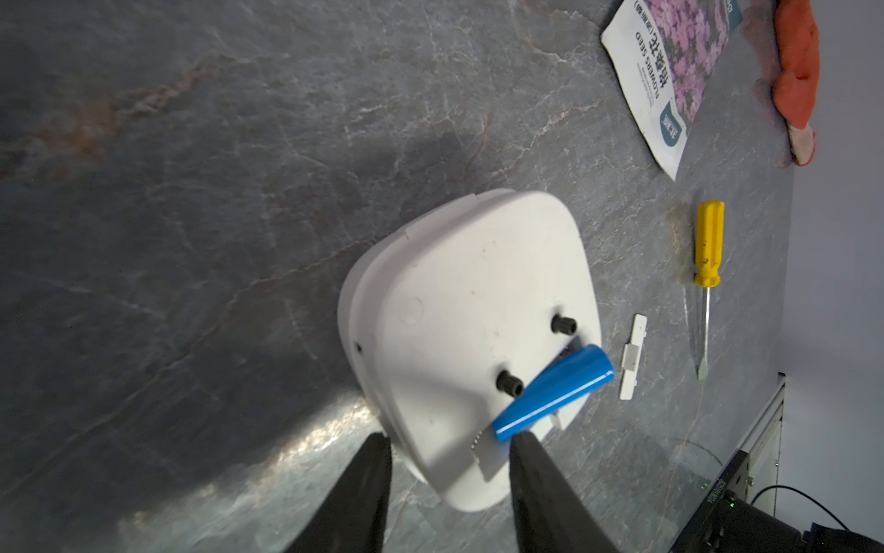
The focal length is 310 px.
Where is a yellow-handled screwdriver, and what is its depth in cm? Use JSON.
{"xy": [710, 212], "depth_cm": 24.8}
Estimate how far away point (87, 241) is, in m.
0.07
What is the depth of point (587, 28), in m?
0.17
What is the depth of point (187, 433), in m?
0.09
